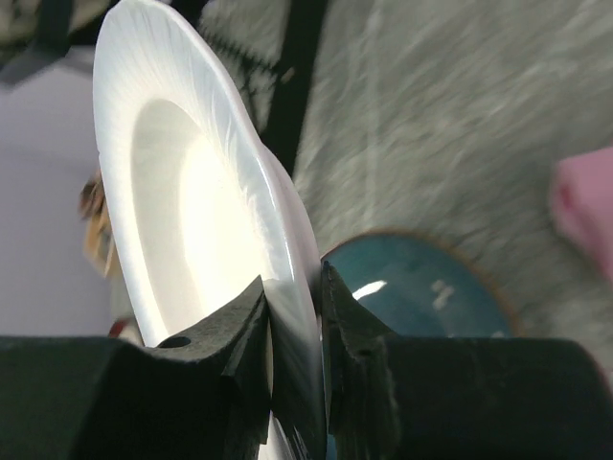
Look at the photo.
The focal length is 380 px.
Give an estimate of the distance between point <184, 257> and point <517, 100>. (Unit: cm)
25.1 centimeters
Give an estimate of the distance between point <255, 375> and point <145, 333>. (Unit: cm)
16.1 centimeters
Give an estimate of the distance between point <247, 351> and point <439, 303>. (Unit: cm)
22.0 centimeters
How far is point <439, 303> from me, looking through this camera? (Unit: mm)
276 millimeters
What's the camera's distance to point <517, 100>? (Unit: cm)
26.6 centimeters
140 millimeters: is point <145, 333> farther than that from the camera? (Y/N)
Y
